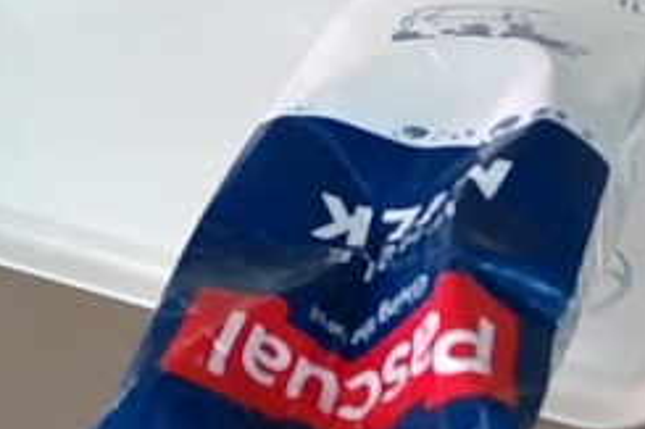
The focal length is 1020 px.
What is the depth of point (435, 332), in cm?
12.7
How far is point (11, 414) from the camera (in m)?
0.418
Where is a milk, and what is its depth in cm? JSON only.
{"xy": [414, 317], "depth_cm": 13.3}
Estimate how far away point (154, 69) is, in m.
0.348
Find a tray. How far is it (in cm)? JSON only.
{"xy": [101, 80], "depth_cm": 35.4}
